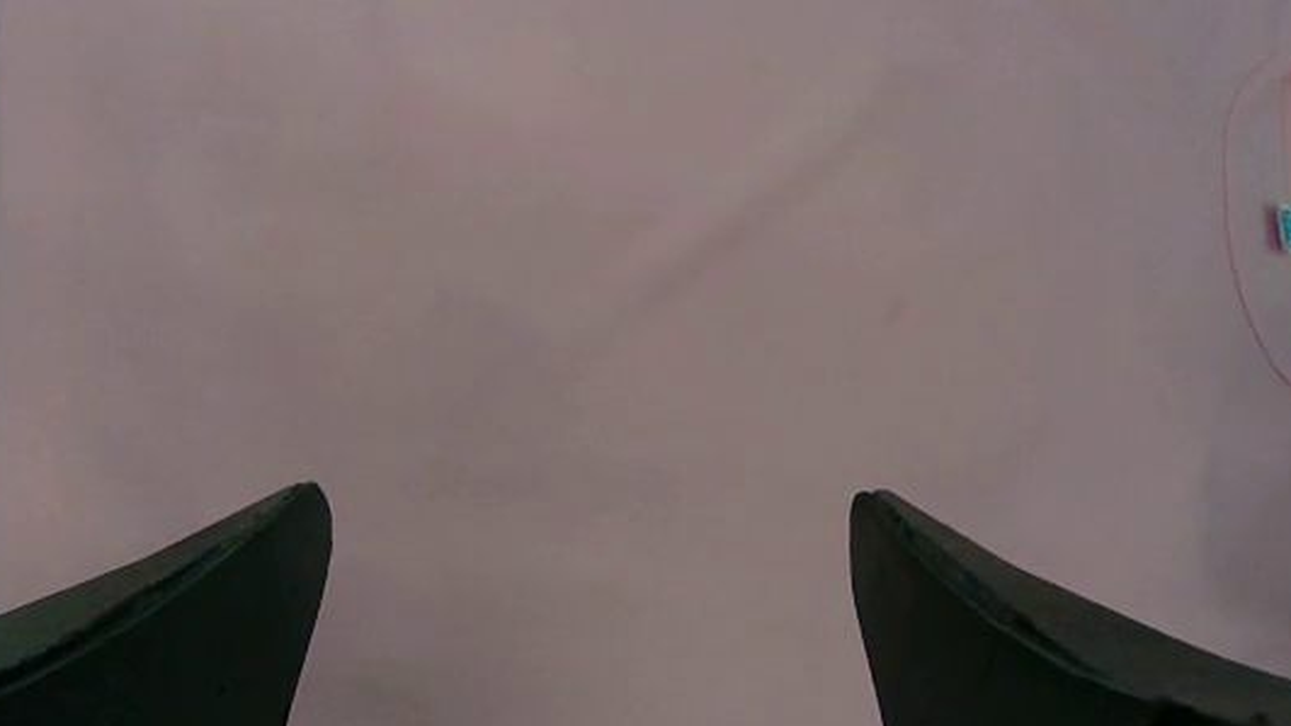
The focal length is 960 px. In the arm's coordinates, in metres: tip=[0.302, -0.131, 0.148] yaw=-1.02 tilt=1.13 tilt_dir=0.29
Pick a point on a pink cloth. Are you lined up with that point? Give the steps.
Pink cloth: at (593, 185)
Going straight down, the gripper lands at: (386, 530)
Gap right in the picture ≈ 0.058 m
Gap up in the picture ≈ 0.108 m
Picture right, in the arm's axes = (cos(yaw), sin(yaw)) = (cos(-1.02), sin(-1.02)) = (0.523, -0.852)
Picture up, in the arm's axes = (-sin(yaw), cos(yaw)) = (0.852, 0.523)
Move = gap right × picture right + gap up × picture up = 0.058 × (0.523, -0.852) + 0.108 × (0.852, 0.523) = (0.122, 0.007) m
New position = tip + move = (0.302, -0.131) + (0.122, 0.007) = (0.424, -0.124) m
Distance to move = √(0.122² + 0.007²) = 0.122 m
Lined up (within 0.02 m)? 0.122 ≥ 0.02, so no
